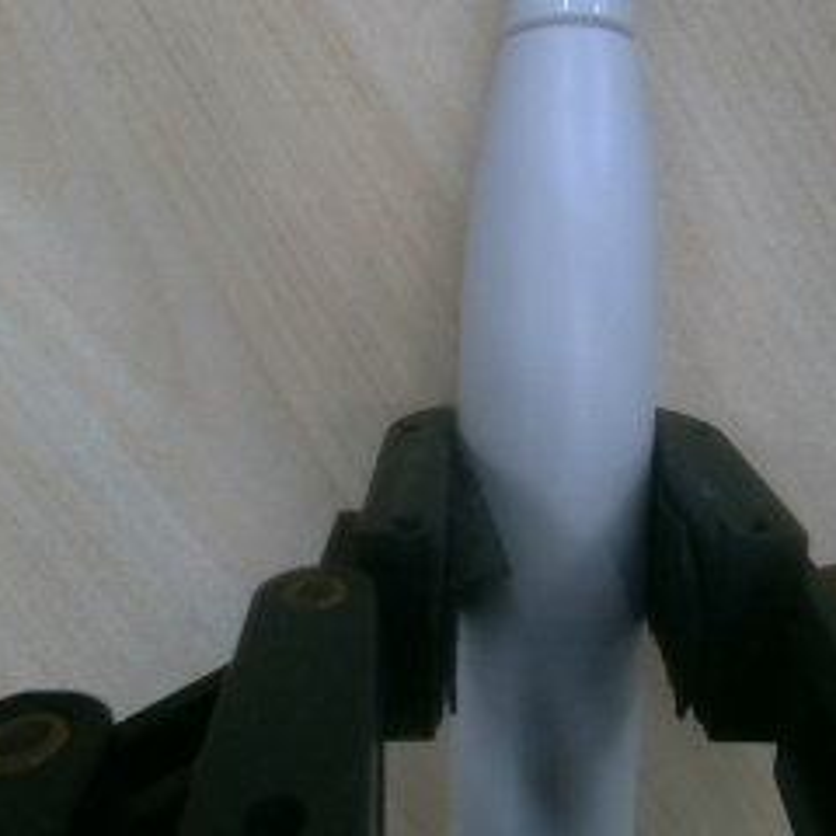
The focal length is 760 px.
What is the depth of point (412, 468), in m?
0.084
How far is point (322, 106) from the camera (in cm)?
10.5
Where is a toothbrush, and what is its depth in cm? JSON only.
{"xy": [555, 398], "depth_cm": 8.5}
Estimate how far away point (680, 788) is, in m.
0.130
